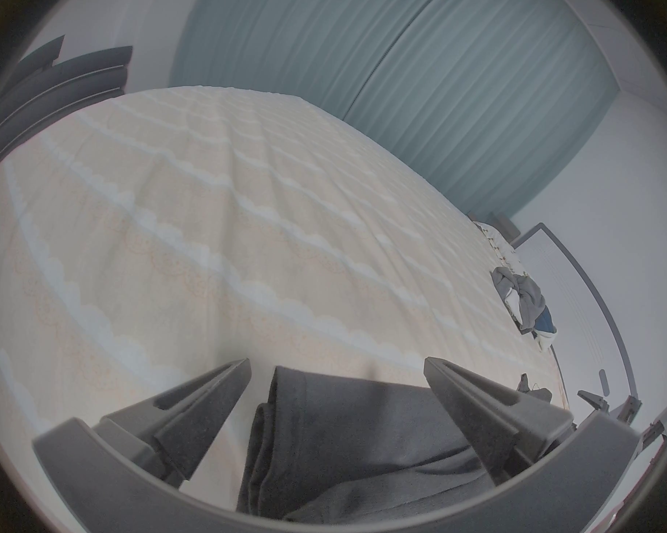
Need the camera-distance difference: the surface at (309, 106) minus the surface at (450, 219).
(A) 24.3 centimeters (B) 11.3 centimeters (C) 2.4 centimeters (D) 5.3 centimeters
-> (B)
Quick check: how far is the surface at (216, 385) from the surface at (184, 367)?
(A) 1.1 centimeters (B) 5.8 centimeters (C) 3.3 centimeters (D) 1.9 centimeters
-> (C)
If you measured from the camera, would the surface at (348, 194) or the surface at (216, 385) be closer?
(A) the surface at (216, 385) (B) the surface at (348, 194)
-> (A)
Work out how far the surface at (352, 385) is from the camera's viewpoint.
(A) 10.5 centimeters (B) 5.7 centimeters
-> (A)
Camera-to-surface at (184, 367) range?
(A) 7.5 centimeters (B) 1.7 centimeters (C) 3.5 centimeters
-> (A)
